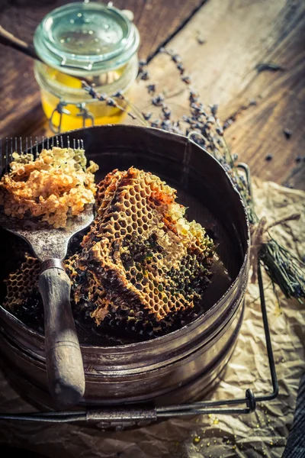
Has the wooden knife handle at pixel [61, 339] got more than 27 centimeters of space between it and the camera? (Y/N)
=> Y
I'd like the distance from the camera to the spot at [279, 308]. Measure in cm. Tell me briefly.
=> Around 88.8 centimeters.
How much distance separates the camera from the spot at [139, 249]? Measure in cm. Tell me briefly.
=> 73.9 centimeters, roughly.
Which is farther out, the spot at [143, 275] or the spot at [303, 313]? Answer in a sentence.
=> That's the spot at [303, 313].
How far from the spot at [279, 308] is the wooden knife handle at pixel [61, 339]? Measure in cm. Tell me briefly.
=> Just about 30.7 centimeters.
